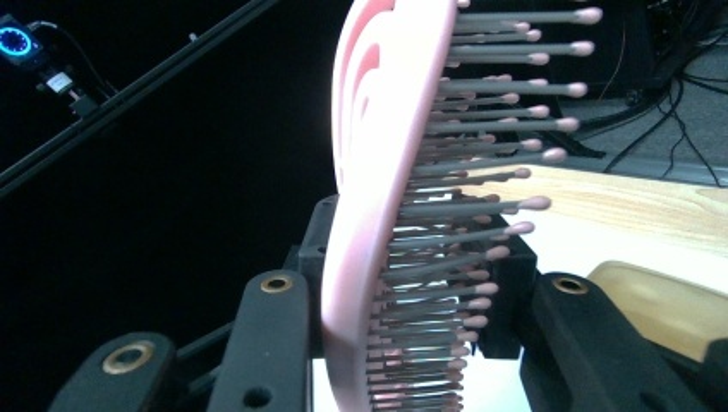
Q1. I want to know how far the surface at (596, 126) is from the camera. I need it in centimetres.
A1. The surface at (596, 126) sits about 139.4 centimetres away.

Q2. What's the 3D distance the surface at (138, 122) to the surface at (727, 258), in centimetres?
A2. approx 105.5 centimetres

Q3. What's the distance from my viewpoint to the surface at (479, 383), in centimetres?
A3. It's about 31.9 centimetres away.

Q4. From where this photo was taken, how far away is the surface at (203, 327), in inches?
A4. The camera is 43.3 inches from the surface at (203, 327).

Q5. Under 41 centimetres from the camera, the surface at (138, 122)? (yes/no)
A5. no

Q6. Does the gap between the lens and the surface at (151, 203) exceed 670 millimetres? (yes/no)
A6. yes

